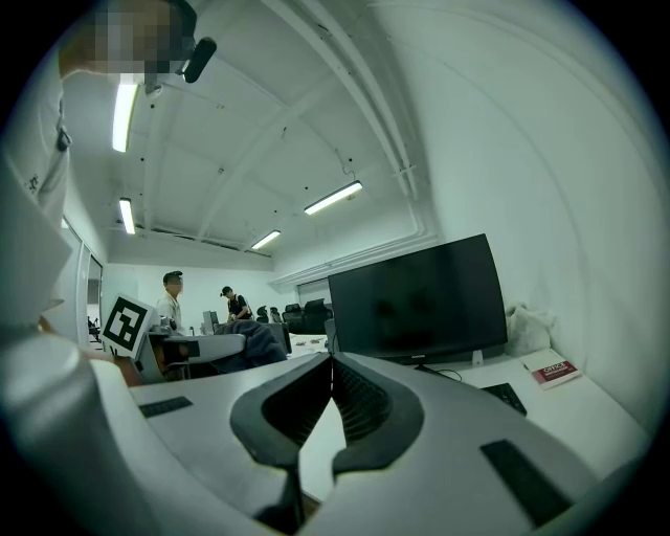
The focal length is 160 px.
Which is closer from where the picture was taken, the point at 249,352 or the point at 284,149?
the point at 249,352

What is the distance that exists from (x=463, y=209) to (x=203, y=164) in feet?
11.886

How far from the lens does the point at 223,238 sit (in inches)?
162.10

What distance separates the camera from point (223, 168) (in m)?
2.019

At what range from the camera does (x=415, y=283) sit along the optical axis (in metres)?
0.499

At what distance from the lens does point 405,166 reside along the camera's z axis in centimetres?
201.4

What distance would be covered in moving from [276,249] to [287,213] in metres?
1.960

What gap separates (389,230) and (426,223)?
796 millimetres

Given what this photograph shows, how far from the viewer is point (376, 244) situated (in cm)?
327.4

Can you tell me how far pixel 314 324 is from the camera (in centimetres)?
207.9

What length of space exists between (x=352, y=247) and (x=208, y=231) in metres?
3.949

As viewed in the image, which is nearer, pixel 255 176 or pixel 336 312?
pixel 336 312

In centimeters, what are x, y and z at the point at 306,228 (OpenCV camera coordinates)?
(-83.8, -132.6, 445.7)

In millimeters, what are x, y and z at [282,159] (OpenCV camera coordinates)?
(-870, -1891, 2201)

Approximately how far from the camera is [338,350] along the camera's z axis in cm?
76.8

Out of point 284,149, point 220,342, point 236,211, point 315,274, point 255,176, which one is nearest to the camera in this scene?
point 220,342

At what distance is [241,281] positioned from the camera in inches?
176.00

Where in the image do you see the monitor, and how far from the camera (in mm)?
[418,300], 488 mm
